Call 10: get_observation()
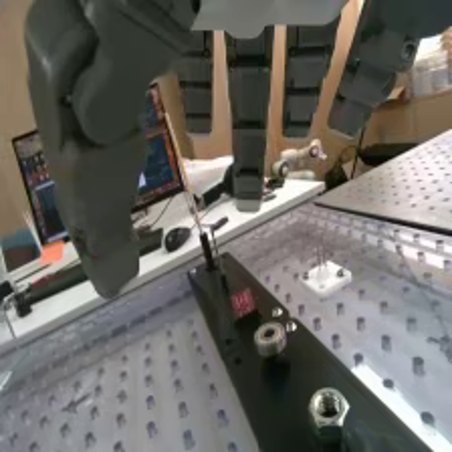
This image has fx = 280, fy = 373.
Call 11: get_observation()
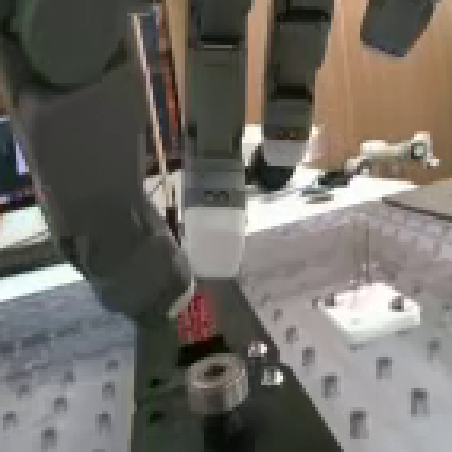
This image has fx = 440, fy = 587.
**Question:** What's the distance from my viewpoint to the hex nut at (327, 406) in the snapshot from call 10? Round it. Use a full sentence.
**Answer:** Judging by eye, the hex nut at (327, 406) in the snapshot from call 10 is 0.15m from the camera.

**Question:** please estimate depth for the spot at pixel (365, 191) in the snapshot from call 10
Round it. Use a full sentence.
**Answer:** The spot at pixel (365, 191) in the snapshot from call 10 is at a depth of 0.47m.

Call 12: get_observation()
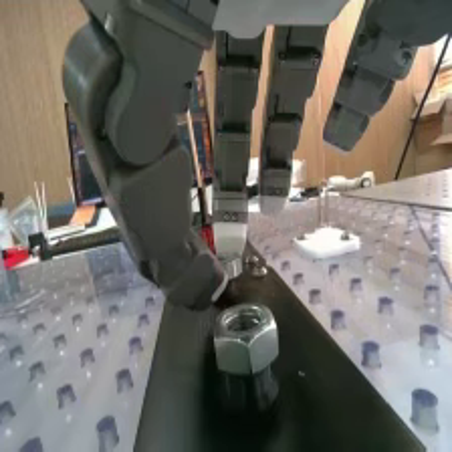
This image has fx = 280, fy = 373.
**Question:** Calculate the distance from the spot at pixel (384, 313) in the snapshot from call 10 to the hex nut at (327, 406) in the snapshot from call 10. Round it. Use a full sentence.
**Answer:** The hex nut at (327, 406) in the snapshot from call 10 lies at a distance from the spot at pixel (384, 313) in the snapshot from call 10 of about 0.10m.

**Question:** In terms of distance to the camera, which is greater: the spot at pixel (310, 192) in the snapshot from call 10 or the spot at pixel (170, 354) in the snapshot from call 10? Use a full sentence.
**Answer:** Comparing how far the spot at pixel (310, 192) in the snapshot from call 10 and the spot at pixel (170, 354) in the snapshot from call 10 are from the camera, the farther is the spot at pixel (310, 192) in the snapshot from call 10.

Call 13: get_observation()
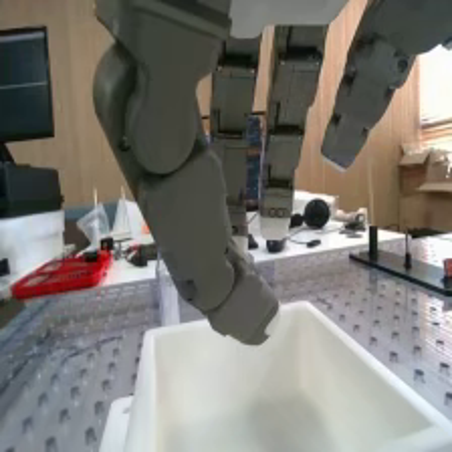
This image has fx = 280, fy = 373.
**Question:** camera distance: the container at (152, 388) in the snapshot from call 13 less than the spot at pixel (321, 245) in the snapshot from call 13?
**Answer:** yep

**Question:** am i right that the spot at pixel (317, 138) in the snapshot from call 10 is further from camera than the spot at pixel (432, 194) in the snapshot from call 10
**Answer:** yep

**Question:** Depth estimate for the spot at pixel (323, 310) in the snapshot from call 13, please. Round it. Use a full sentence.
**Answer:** The distance between the lens and the spot at pixel (323, 310) in the snapshot from call 13 is 0.33m.

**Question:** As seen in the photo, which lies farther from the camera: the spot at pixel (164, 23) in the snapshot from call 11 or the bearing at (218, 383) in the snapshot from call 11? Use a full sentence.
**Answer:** Out of the spot at pixel (164, 23) in the snapshot from call 11 and the bearing at (218, 383) in the snapshot from call 11, the one further from the camera is the spot at pixel (164, 23) in the snapshot from call 11.

